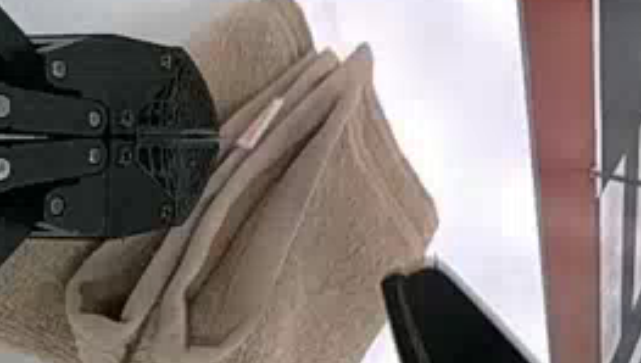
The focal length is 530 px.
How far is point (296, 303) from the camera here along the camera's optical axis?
0.286 m

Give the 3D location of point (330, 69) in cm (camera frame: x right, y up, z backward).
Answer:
(0.6, 5.8, -26.9)

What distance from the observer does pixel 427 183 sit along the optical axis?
41.7 centimetres

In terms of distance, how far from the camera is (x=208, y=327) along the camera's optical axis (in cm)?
25.0

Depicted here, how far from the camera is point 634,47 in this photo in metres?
3.393

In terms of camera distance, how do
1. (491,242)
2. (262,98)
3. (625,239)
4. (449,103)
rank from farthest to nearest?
(625,239) > (491,242) > (449,103) > (262,98)

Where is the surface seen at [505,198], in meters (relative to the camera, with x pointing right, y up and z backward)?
(0.189, -0.018, -0.520)

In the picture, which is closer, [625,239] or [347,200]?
[347,200]

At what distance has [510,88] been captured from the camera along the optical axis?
1.563 ft

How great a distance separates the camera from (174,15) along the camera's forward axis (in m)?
0.242

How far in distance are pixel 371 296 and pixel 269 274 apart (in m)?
0.088

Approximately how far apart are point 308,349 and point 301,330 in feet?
0.048

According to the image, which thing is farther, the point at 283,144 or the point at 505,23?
the point at 505,23

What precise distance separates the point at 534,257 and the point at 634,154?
158.35 inches

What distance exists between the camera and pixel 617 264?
14.150ft

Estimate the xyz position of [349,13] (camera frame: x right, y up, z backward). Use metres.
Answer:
(0.018, 0.102, -0.314)

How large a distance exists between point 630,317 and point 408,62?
231.52 inches

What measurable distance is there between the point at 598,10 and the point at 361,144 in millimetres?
3086

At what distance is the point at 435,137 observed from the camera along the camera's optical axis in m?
0.409

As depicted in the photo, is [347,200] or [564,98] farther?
[564,98]

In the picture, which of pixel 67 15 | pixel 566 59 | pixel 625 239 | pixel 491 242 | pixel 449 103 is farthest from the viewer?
pixel 625 239

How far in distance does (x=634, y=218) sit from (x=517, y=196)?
15.162 feet

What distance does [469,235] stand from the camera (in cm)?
48.3
